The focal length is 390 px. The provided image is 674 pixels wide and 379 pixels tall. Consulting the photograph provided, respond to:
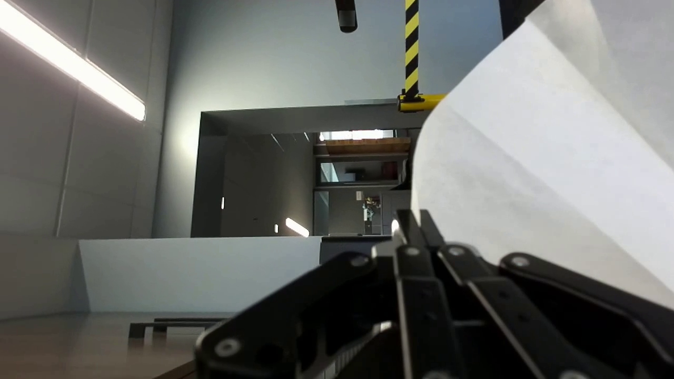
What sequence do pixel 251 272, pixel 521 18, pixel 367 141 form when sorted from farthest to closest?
pixel 367 141
pixel 521 18
pixel 251 272

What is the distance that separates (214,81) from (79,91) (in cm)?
100.7

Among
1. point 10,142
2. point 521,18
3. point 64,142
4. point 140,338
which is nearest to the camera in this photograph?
point 140,338

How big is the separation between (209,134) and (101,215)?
1.172 m

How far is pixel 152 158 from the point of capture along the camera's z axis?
3.176m

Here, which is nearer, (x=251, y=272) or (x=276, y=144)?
(x=251, y=272)

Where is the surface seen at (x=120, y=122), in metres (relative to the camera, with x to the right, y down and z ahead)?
(-1.576, -0.488, 2.779)

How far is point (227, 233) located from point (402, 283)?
15.690 feet

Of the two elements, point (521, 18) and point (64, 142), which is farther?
point (521, 18)

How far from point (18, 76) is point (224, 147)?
1.822 meters

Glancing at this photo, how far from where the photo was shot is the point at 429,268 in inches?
4.57

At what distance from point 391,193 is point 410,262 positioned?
22.471ft

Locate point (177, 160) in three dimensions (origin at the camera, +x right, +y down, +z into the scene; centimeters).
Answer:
(-132.2, -24.8, 314.4)

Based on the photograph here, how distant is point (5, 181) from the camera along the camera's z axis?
194.9 cm

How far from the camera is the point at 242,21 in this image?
3.210 metres

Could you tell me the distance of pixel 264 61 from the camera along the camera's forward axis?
3112mm

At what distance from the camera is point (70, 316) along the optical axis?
1.535 m

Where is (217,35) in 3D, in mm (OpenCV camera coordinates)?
(-1022, -1296, 3225)

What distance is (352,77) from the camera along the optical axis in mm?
2986

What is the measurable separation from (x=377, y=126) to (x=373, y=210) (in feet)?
11.325

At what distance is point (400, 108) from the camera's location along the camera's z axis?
158.2cm

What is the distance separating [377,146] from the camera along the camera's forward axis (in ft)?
22.671

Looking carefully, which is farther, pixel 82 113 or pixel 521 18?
pixel 521 18
